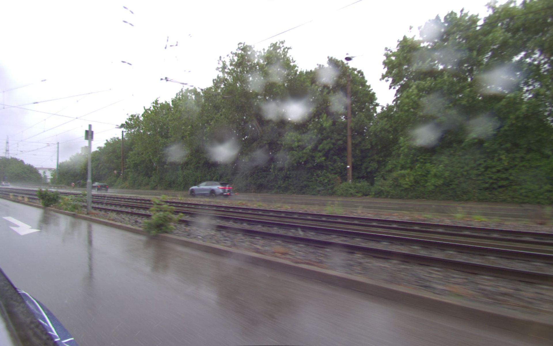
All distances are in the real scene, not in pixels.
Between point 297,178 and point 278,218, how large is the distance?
1993cm

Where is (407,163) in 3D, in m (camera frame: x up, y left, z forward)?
(0.71, -11.48, 24.45)

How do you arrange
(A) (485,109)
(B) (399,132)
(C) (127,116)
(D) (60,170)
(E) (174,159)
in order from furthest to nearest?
(D) (60,170) > (C) (127,116) > (E) (174,159) > (B) (399,132) > (A) (485,109)

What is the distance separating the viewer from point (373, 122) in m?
29.8

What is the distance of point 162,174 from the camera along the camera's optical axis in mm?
48194

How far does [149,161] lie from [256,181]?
26642 mm

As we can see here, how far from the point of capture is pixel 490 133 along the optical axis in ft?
65.8

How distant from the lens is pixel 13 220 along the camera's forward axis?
35.7ft

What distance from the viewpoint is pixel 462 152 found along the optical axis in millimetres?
21903

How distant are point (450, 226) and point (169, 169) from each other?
138 feet

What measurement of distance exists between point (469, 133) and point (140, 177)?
51.0 metres

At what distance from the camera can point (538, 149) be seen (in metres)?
19.5

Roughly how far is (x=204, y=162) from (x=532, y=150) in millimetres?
33501

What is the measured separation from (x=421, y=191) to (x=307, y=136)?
1179 centimetres

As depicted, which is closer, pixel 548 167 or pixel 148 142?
pixel 548 167

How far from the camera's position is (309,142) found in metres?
29.6

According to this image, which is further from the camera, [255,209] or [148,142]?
[148,142]

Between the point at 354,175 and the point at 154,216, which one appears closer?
the point at 154,216

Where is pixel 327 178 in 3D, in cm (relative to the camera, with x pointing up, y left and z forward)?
(-58, -549, 2878)

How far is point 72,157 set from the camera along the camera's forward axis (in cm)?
7718

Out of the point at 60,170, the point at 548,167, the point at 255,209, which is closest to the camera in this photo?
the point at 255,209

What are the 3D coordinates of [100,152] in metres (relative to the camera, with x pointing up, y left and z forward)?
(4.13, 37.65, 62.95)

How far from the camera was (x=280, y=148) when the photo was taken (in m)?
32.8
